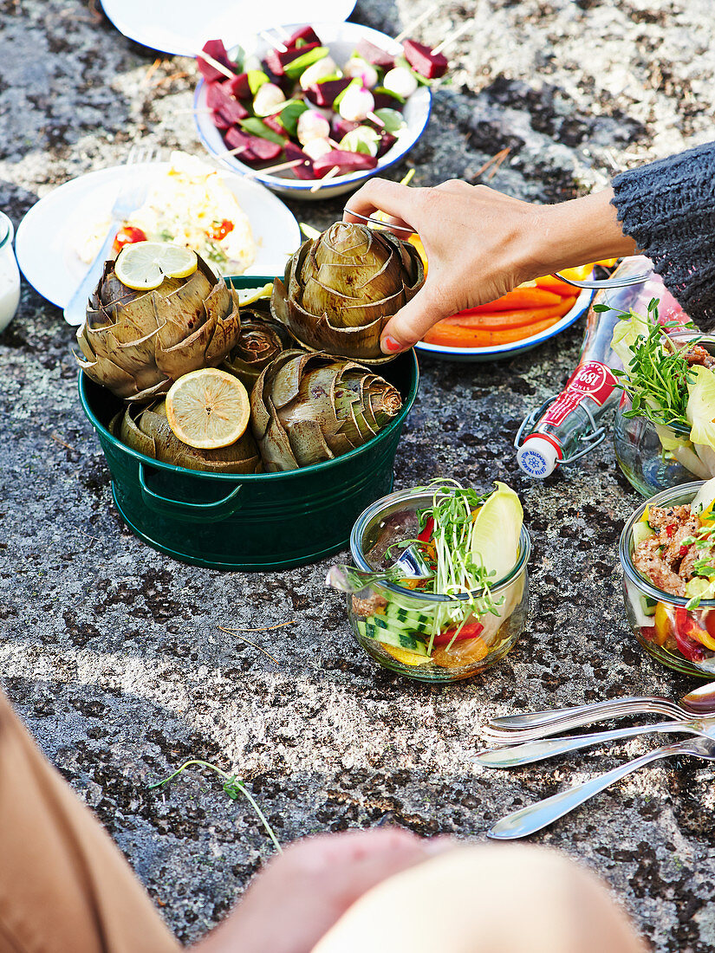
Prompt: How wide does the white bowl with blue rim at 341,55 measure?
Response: Around 212 mm, I'd say.

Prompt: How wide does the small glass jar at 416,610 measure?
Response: Around 125 mm, I'd say.

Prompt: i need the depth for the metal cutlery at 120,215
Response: 1117 mm from the camera.

